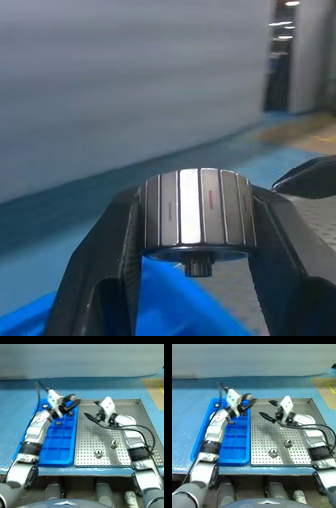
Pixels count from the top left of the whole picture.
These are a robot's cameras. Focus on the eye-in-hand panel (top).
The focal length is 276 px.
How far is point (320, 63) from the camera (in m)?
0.886
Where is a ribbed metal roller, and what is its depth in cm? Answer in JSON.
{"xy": [199, 213], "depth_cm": 7.7}
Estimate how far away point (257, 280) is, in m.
0.080
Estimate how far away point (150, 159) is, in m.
0.615
